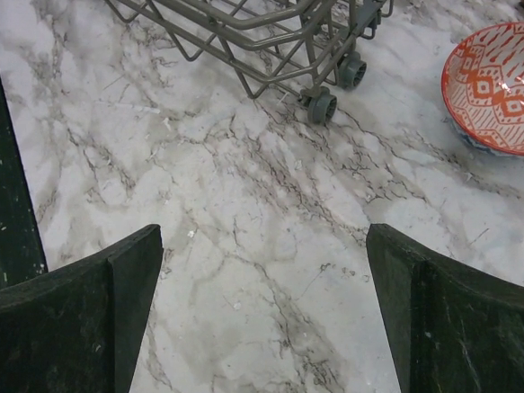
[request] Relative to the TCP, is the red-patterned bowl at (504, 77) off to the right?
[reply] yes
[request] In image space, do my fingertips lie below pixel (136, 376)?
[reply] no
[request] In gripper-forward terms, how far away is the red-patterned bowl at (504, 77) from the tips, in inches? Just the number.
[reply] 7.5
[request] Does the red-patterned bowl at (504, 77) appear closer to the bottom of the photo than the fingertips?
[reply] no
